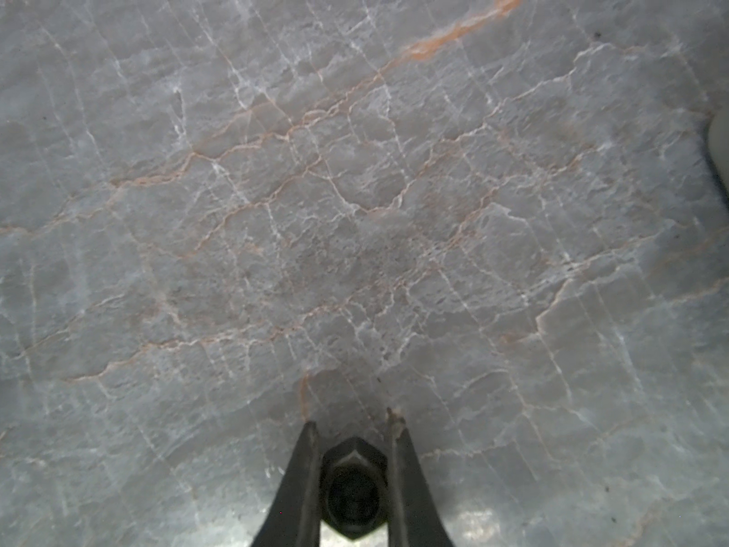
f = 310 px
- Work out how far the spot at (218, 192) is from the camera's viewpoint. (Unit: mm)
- around 104 millimetres
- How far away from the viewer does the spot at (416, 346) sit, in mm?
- around 102 millimetres
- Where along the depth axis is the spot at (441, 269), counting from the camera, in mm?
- around 103 millimetres
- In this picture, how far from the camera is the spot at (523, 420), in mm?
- around 101 millimetres
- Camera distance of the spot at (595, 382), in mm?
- around 102 millimetres
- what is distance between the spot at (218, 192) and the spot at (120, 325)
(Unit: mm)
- around 54 millimetres
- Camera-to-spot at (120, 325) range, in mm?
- around 102 millimetres
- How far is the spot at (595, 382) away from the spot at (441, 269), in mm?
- around 58 millimetres
